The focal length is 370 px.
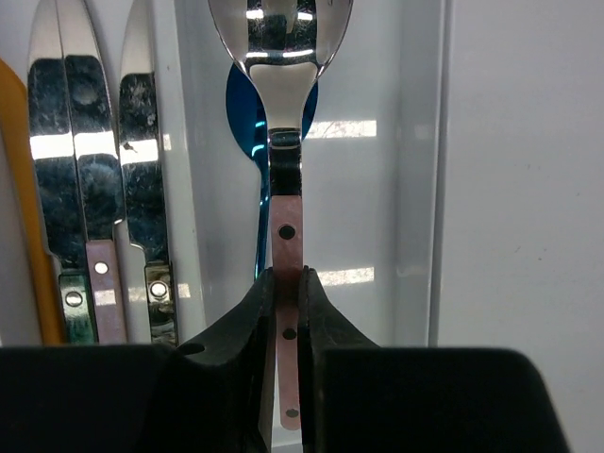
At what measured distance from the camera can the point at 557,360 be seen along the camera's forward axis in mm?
252

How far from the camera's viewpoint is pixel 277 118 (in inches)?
4.78

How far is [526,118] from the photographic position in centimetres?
20.5

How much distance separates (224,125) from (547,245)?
8.05 inches

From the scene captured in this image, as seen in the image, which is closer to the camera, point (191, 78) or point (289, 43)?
point (289, 43)

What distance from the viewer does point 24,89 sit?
153 millimetres

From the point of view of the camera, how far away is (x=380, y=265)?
0.667 ft

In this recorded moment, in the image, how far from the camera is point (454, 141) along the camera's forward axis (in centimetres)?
19.9

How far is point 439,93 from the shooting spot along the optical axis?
0.590 ft

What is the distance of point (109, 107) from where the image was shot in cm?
15.8

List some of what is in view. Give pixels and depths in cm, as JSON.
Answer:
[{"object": "orange handle", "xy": [22, 189], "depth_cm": 15.9}, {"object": "blue spoon", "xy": [243, 110], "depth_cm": 15.7}, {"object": "silver spoon", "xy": [286, 142], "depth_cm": 12.3}, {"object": "white tray", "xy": [419, 189], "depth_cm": 18.9}]

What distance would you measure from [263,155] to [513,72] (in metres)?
0.142

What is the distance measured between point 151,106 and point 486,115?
0.556 ft

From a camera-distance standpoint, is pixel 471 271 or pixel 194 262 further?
pixel 471 271

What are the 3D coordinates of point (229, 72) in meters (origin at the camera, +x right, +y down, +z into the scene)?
(-0.031, -0.065, 0.154)

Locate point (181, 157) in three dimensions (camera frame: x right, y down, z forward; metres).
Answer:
(-0.056, -0.033, 0.170)

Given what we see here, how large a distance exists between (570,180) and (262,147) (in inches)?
7.33

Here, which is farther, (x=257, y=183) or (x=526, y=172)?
(x=526, y=172)
